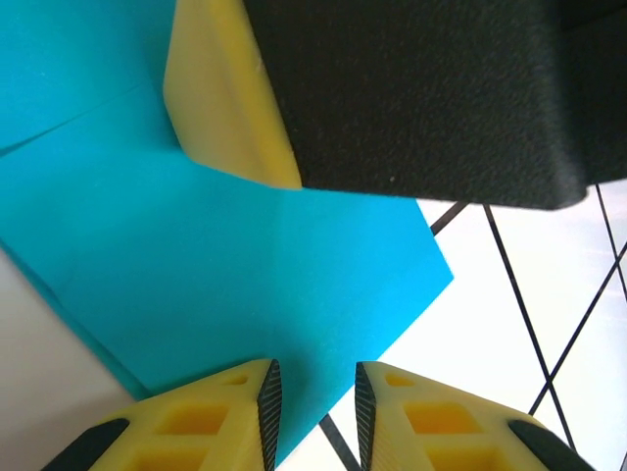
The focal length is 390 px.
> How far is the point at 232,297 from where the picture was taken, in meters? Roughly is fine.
Approximately 0.09 metres.
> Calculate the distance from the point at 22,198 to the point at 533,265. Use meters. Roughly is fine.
Approximately 0.18 metres.
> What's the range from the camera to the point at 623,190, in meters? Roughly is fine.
Approximately 0.23 metres.
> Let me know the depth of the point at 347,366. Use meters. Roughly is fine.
Approximately 0.11 metres.
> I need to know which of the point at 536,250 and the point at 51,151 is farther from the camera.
The point at 536,250.
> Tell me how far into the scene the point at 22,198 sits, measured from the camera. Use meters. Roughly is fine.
Approximately 0.07 metres.
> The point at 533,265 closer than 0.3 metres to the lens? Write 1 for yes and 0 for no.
1
